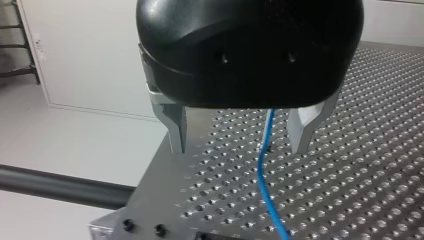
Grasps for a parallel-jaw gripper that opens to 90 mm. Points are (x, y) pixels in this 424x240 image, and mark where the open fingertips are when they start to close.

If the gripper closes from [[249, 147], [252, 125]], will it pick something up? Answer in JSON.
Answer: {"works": false, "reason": "slips"}

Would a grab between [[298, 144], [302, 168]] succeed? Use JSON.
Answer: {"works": false, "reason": "misses"}

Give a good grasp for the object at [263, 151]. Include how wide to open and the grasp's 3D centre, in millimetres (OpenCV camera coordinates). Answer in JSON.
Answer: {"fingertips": [[248, 139], [282, 145]], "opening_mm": 43, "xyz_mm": [64, 16, 386]}

